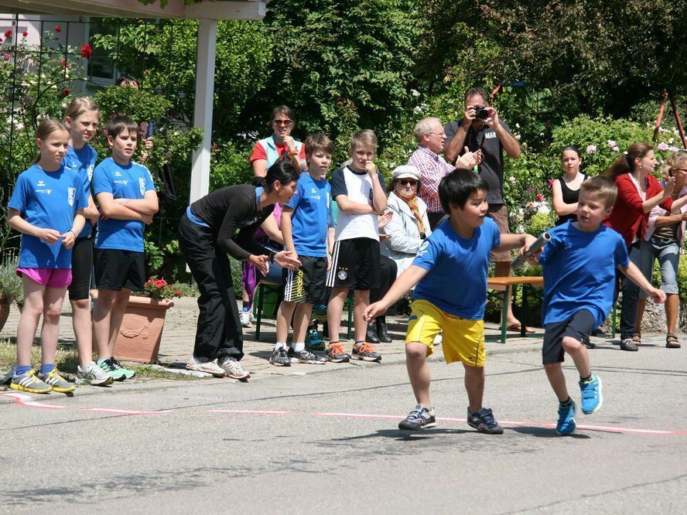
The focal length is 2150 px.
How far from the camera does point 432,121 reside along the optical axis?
70.7 feet

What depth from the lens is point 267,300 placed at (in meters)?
23.5

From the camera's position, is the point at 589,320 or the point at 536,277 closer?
the point at 589,320

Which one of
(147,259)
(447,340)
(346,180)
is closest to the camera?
(447,340)

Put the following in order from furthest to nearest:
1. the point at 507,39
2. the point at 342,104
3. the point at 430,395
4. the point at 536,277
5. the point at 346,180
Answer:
1. the point at 507,39
2. the point at 342,104
3. the point at 536,277
4. the point at 346,180
5. the point at 430,395

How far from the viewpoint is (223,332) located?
17093 millimetres

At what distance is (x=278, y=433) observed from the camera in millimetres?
12781

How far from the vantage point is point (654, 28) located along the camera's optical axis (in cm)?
3975

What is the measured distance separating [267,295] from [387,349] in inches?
111

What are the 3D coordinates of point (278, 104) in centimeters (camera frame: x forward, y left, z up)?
(3691, 112, 264)

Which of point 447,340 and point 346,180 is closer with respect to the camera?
point 447,340

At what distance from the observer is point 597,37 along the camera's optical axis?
128 feet

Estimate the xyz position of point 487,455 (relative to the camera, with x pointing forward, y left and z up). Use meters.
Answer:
(11.64, -0.78, -1.07)

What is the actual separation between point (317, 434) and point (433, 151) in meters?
9.10

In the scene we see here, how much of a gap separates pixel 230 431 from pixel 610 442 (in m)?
2.26

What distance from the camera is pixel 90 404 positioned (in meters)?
14.5

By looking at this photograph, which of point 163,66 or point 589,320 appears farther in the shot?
point 163,66

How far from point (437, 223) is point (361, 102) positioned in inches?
585

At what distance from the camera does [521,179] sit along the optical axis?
92.7 feet

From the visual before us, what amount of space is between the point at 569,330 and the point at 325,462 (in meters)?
2.36

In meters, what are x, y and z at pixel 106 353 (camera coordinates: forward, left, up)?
(16.67, 1.84, -0.75)

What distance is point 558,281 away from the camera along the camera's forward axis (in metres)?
13.3

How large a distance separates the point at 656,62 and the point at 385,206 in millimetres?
21397
